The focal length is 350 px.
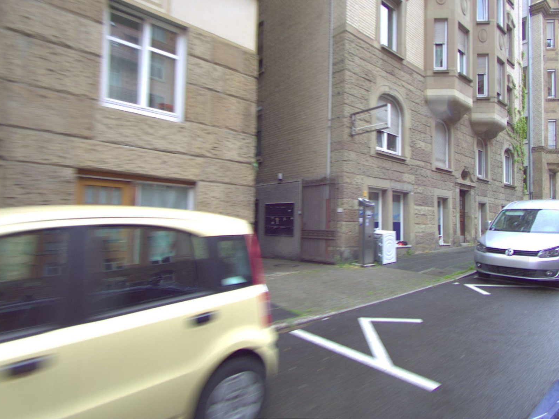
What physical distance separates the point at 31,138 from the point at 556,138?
28.1m

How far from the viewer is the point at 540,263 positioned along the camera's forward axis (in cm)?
651

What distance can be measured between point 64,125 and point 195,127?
211 centimetres

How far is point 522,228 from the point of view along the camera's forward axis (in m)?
8.75

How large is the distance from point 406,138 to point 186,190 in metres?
7.81

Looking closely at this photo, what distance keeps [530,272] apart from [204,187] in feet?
21.9

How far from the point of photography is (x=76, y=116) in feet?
18.0

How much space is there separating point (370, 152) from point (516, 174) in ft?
42.3

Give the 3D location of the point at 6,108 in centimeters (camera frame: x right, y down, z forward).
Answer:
(-380, -136, 499)

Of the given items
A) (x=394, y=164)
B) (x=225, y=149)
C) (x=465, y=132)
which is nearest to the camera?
(x=225, y=149)

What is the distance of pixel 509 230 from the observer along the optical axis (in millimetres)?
7502

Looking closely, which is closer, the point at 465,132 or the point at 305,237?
the point at 305,237

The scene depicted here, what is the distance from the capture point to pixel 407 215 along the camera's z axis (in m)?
11.6

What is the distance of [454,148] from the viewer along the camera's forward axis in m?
13.8

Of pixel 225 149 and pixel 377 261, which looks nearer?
pixel 225 149

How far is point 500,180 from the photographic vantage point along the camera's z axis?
16.5 metres

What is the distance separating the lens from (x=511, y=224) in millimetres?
8871

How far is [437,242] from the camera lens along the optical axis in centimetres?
1242

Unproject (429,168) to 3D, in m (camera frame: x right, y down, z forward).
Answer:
(5.39, -1.43, 12.23)

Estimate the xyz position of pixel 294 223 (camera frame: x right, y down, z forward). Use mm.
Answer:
(487, 423, 10873)

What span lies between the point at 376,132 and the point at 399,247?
11.8 ft

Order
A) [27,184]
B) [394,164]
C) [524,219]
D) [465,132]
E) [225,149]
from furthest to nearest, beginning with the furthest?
[465,132], [394,164], [524,219], [225,149], [27,184]
